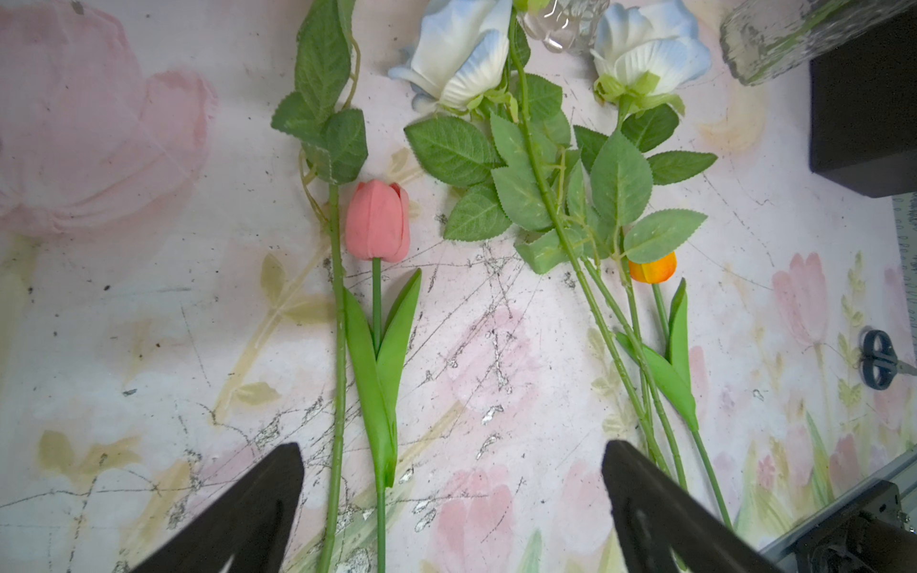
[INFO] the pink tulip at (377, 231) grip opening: 33 mm
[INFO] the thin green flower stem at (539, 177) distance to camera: 216 mm
